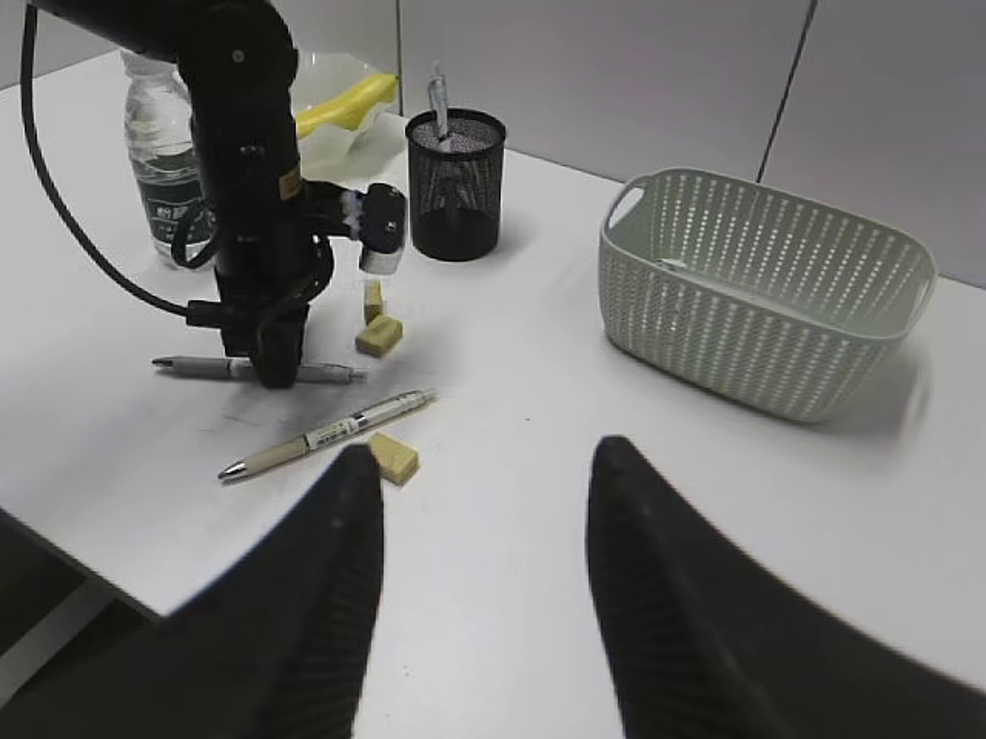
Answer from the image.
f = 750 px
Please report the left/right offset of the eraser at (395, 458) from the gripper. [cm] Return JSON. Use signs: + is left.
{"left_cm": 5.2}

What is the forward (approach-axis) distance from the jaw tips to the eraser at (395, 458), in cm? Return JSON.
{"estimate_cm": 28.7}

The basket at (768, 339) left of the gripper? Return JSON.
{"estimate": false}

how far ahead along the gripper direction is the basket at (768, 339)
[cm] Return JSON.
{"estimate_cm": 32.0}

